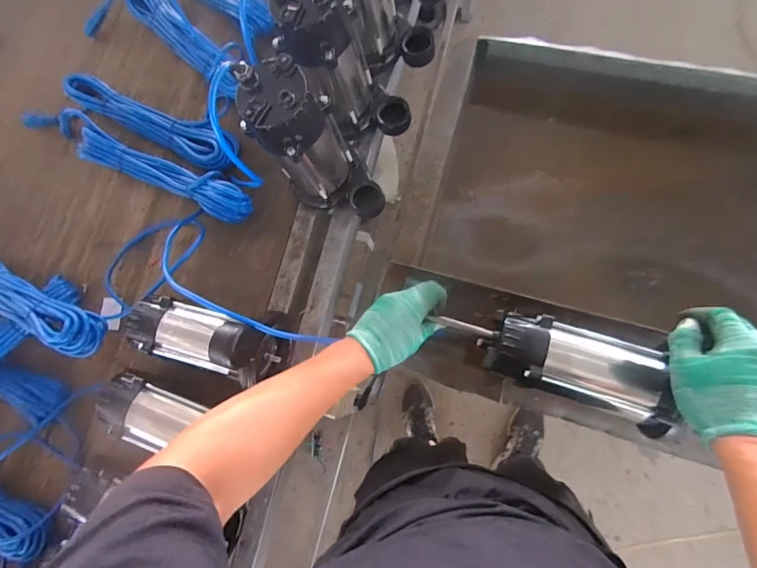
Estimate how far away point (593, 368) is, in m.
0.459
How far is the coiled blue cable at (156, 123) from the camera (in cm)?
70.0
